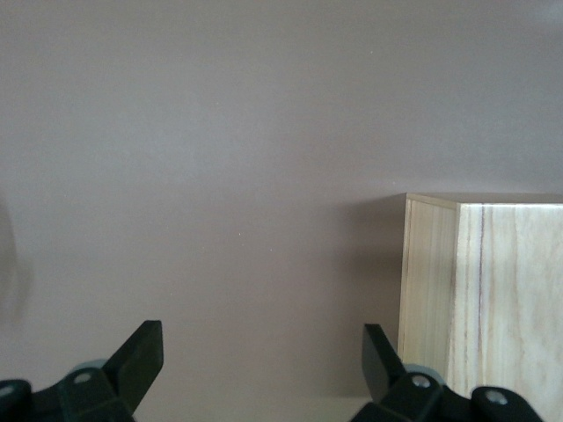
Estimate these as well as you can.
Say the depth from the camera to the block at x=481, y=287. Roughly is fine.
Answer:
17 inches
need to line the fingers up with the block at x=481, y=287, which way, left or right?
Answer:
right
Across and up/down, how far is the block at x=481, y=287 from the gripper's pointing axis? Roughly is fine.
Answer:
right: 10 inches / down: 2 inches
